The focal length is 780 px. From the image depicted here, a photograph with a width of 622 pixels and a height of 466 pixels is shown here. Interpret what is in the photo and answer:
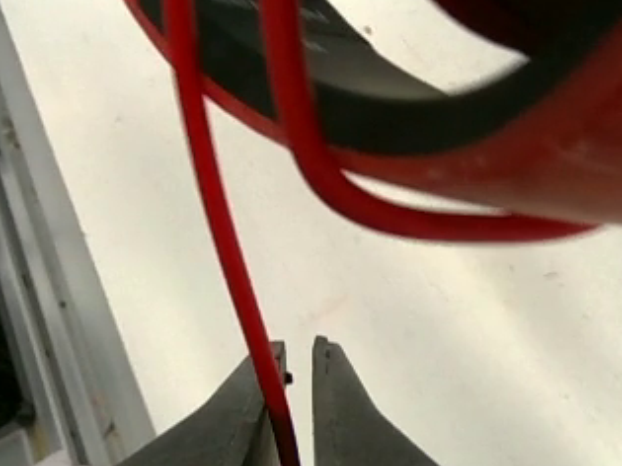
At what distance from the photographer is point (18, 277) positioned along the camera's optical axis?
1.506 feet

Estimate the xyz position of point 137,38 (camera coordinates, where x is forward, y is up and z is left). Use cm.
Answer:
(53.1, 13.1, 11.7)

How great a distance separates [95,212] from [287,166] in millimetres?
118

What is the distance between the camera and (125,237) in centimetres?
44.3

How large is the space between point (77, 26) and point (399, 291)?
0.322m

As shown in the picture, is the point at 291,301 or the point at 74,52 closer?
the point at 291,301

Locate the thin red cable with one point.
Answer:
(216, 184)

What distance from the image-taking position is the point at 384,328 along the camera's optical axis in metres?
0.372

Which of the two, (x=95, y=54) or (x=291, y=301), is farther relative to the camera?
(x=95, y=54)

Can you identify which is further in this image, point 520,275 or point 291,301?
point 291,301

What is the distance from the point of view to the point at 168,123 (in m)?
0.482

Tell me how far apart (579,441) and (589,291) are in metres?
0.072

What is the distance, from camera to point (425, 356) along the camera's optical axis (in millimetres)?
359

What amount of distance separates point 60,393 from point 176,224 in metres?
0.111

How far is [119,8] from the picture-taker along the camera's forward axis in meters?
0.552

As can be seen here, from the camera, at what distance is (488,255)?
377mm

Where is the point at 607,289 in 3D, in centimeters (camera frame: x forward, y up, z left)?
(35.3, -2.6, -13.7)

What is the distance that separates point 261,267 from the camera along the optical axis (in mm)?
409
